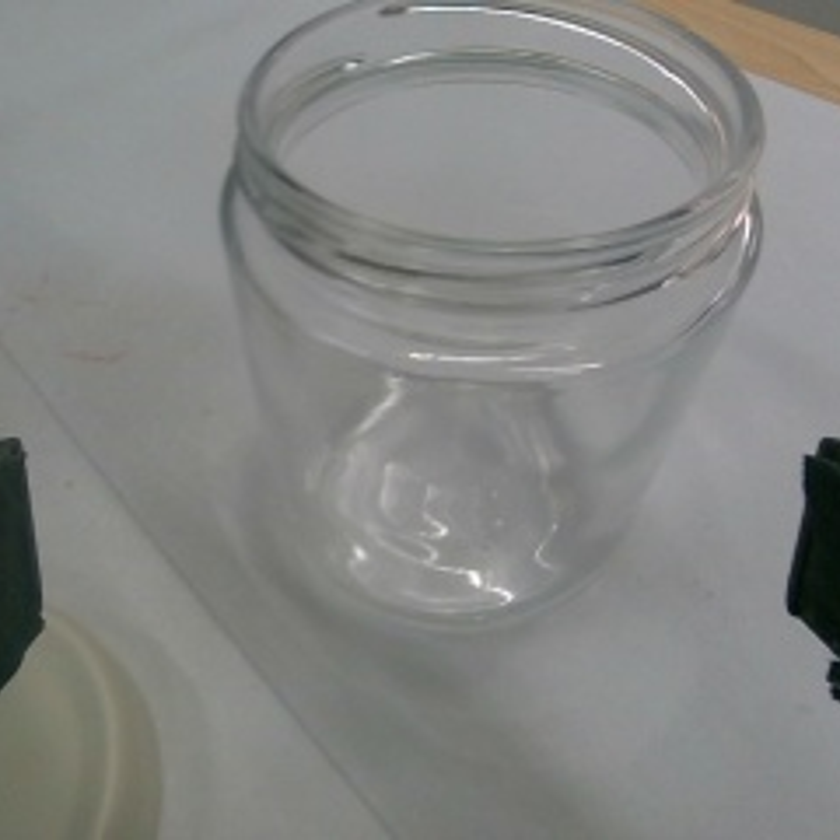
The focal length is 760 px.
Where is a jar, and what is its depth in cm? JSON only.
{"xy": [488, 215], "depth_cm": 26.4}
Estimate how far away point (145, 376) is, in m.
0.223
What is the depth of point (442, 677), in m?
0.163
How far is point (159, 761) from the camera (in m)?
0.155
